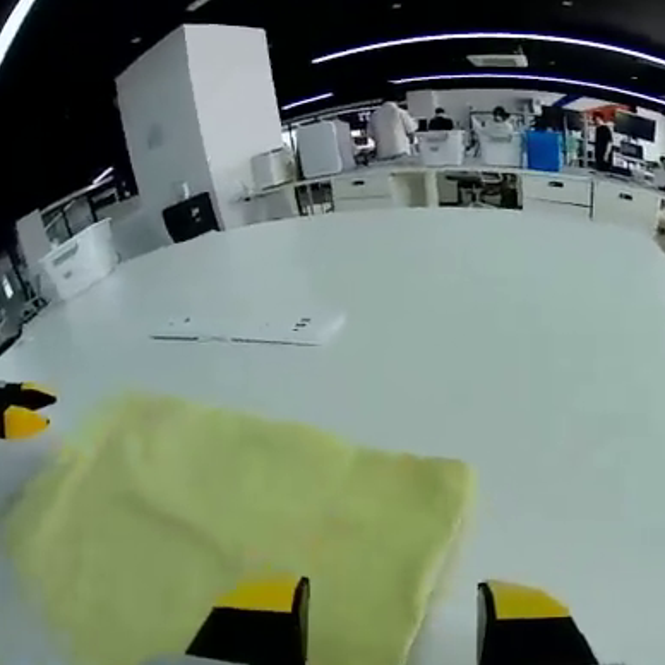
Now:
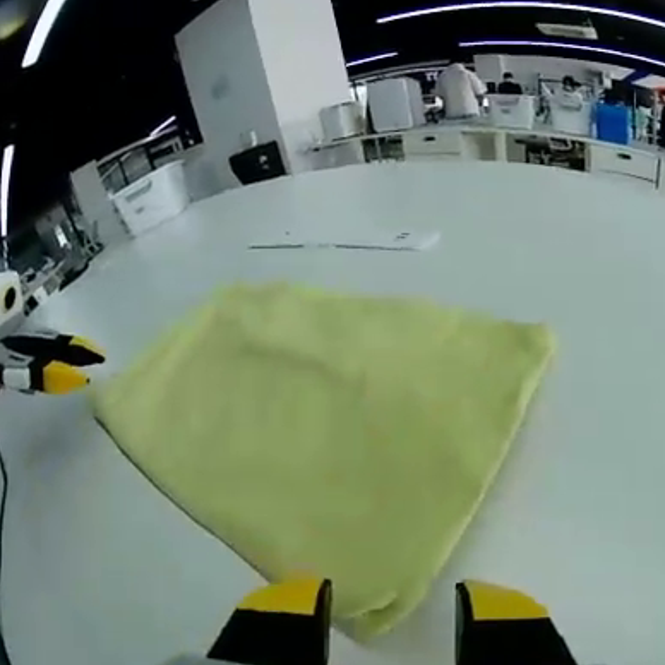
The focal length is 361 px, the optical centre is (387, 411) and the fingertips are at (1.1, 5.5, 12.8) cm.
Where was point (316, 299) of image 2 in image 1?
[201, 424]
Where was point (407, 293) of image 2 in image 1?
[298, 415]
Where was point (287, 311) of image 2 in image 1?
[166, 445]
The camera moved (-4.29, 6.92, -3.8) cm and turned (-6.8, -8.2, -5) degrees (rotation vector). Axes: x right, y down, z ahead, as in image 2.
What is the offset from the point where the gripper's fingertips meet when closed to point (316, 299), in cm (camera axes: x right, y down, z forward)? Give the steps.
Match in image 1: (201, 424)
Lens distortion: too large to triangulate
Depth ≈ 31.7 cm
Right of the camera ≈ -6.6 cm
Down from the camera ≈ -10.4 cm
Offset = (right, down, depth) - fingertips = (-6.6, -10.4, 31.7) - (1.1, 5.5, 12.8) = (-7.7, -15.9, 18.9) cm
Between the fingers? no
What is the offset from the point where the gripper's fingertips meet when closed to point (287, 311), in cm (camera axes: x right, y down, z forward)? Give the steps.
Match in image 1: (166, 445)
Lens distortion: too large to triangulate
Depth ≈ 31.2 cm
Right of the camera ≈ -9.2 cm
Down from the camera ≈ -9.3 cm
Offset = (right, down, depth) - fingertips = (-9.2, -9.3, 31.2) - (1.1, 5.5, 12.8) = (-10.3, -14.8, 18.4) cm
Between the fingers? no
